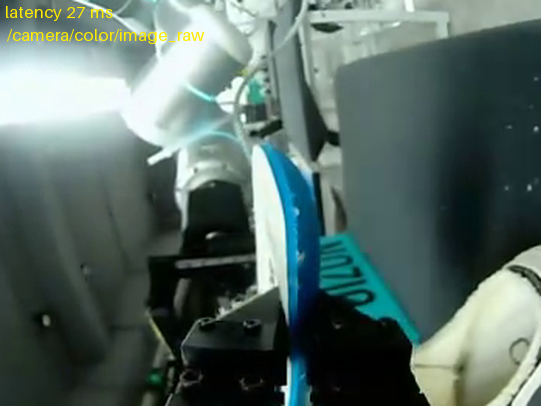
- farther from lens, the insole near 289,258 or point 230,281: point 230,281
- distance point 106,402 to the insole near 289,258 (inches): 143.5
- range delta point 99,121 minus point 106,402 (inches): 50.9
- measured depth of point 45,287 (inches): 99.6
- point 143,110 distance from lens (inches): 14.2
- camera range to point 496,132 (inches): 8.0
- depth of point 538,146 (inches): 6.2
